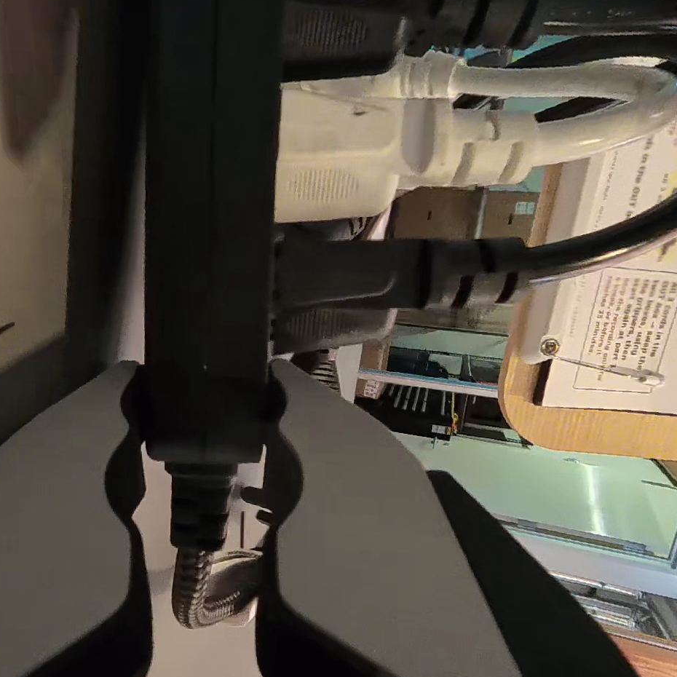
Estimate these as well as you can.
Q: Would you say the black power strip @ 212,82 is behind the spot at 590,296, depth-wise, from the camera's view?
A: Nope.
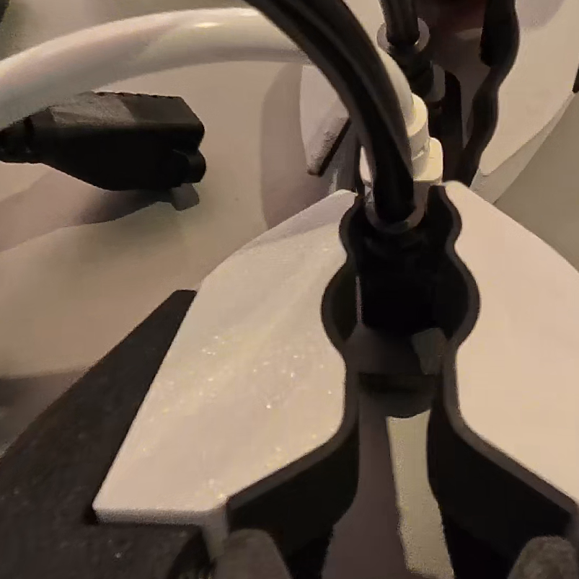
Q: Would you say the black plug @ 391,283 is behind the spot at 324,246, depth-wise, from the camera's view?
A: Yep.
